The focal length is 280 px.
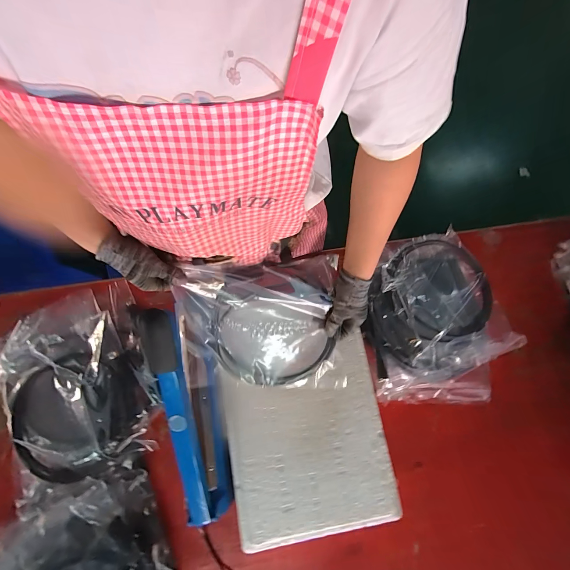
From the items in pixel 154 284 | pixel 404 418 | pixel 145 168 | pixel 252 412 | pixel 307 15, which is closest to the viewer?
pixel 307 15

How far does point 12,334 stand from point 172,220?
526mm

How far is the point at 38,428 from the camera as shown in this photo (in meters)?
0.535

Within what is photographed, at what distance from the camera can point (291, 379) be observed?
512mm

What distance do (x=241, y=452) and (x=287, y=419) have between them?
3.93 inches

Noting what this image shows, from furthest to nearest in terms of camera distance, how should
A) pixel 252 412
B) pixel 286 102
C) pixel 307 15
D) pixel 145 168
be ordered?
pixel 252 412
pixel 145 168
pixel 286 102
pixel 307 15

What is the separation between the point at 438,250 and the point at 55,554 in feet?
2.991

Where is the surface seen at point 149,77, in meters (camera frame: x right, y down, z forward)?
(-0.096, -0.147, 0.197)

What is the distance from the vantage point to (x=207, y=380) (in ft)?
1.685

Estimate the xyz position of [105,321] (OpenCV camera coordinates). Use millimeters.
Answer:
(-366, 75, 566)

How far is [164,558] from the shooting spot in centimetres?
50.1

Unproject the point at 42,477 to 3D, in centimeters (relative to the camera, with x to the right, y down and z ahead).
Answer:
(-45.7, 36.2, 52.3)

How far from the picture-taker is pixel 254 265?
0.485m

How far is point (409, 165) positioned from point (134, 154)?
12.60 inches

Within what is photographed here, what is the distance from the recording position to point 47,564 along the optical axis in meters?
0.463

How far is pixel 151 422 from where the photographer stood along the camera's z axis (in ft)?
1.827

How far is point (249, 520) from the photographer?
479 mm

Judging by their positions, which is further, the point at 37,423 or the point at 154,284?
the point at 37,423

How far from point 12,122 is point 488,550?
0.902 meters

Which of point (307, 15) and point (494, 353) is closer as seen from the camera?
point (307, 15)

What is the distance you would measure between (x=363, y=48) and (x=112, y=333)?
60.6 centimetres

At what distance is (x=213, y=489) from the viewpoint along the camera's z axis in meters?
0.475

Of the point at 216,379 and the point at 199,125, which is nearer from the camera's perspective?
the point at 199,125
